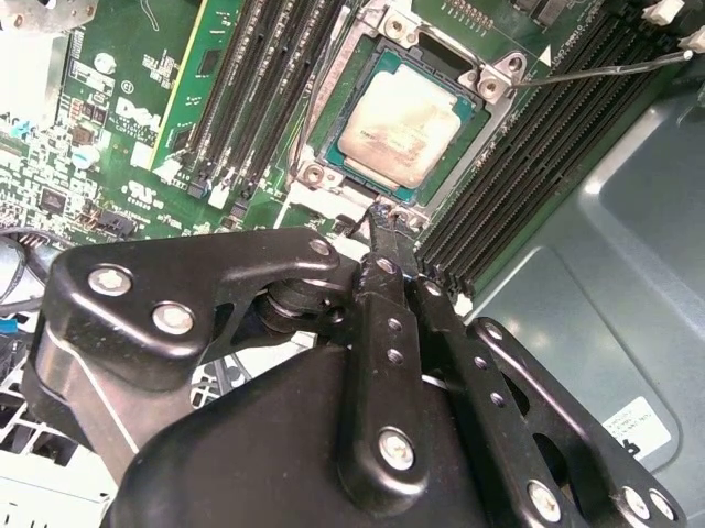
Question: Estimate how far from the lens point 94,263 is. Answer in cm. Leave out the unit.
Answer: 7.1

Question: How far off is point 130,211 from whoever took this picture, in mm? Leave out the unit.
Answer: 219

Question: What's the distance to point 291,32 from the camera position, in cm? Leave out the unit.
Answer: 17.2

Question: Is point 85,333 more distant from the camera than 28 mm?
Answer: Yes.

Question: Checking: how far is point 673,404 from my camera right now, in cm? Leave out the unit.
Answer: 13.3

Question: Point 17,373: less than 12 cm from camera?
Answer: No.

